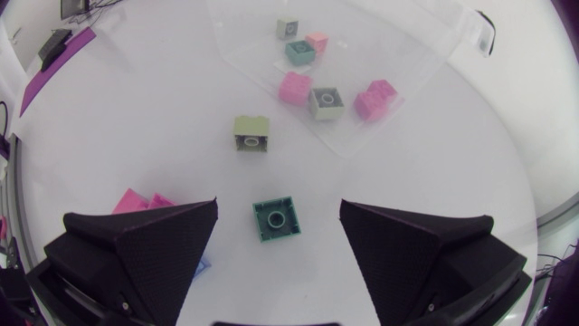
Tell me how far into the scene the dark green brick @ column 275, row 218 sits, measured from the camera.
16 cm
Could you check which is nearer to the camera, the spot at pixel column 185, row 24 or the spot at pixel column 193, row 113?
the spot at pixel column 193, row 113
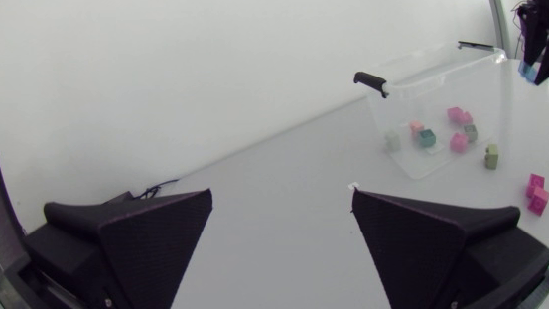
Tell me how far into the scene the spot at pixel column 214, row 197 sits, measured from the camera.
55 cm
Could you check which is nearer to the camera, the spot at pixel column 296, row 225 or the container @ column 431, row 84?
the container @ column 431, row 84
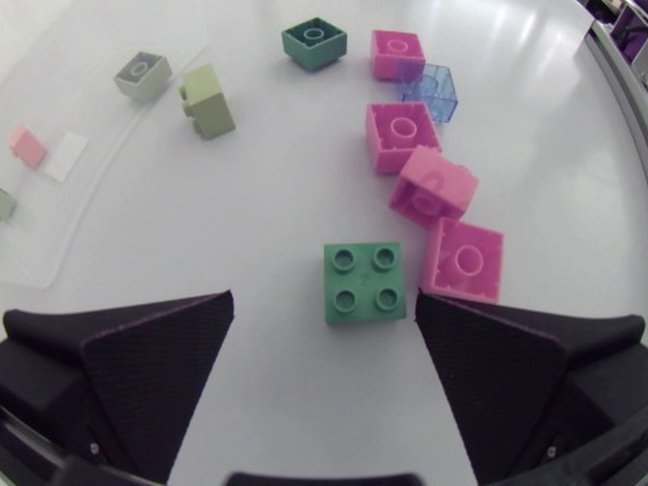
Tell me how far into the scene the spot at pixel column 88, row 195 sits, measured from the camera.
16 cm
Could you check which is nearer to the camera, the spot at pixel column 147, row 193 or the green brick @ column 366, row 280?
the green brick @ column 366, row 280
